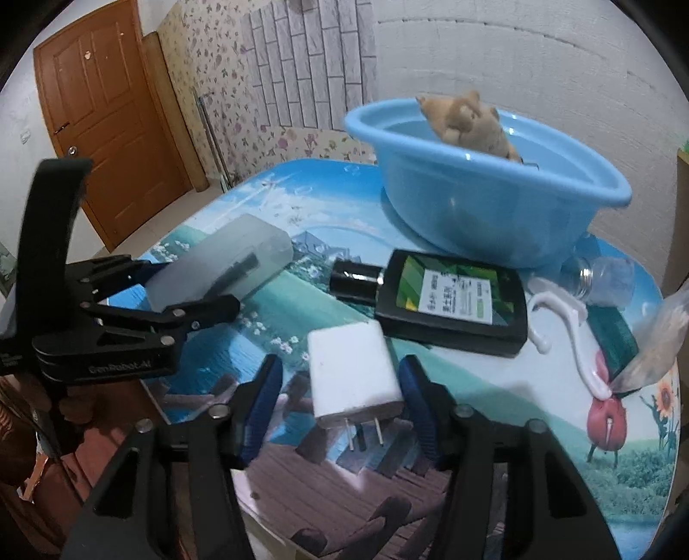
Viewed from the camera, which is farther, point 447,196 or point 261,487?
point 447,196

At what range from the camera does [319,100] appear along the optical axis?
772 mm

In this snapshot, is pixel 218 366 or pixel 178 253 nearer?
pixel 218 366

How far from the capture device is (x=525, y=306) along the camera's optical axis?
12.3 cm

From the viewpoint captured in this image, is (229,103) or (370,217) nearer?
(370,217)

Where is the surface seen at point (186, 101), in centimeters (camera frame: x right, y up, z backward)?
(-105.7, 129.6, -122.1)

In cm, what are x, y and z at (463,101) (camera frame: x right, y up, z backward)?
(8.1, 12.7, -12.9)

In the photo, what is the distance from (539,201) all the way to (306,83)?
97.8 centimetres

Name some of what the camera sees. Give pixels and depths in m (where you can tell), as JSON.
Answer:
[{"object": "white plug charger", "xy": [351, 375], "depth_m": 0.110}, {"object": "tan plush toy", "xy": [470, 121], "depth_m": 0.130}, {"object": "green label", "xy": [448, 302], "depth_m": 0.135}, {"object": "white hook", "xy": [581, 343]}, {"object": "small clear bottle", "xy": [607, 276]}, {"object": "plastic bag", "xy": [659, 336]}]

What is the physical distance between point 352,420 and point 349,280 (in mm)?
82

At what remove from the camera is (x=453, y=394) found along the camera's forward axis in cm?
12.1

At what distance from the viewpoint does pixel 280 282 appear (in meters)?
0.192

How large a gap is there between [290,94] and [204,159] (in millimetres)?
1161

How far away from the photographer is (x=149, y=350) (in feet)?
0.311

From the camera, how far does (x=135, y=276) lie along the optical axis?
0.515 ft

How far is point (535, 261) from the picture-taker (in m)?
0.151

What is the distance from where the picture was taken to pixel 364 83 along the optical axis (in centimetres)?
63.3

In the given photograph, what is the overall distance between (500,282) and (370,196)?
0.173 m
